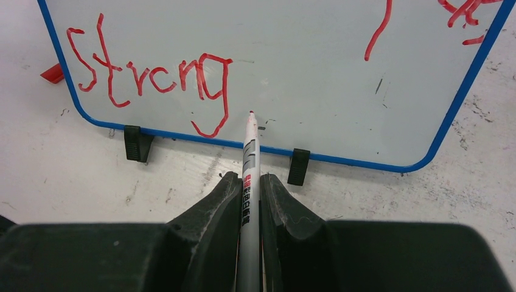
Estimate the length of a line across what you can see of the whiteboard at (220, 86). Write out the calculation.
True span ≈ 29.9 cm
Edges: (68, 86), (470, 86)
Apparent span = 470 - 68 = 402 px
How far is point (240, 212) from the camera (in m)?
0.12
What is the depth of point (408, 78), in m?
0.17
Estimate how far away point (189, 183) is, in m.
0.24
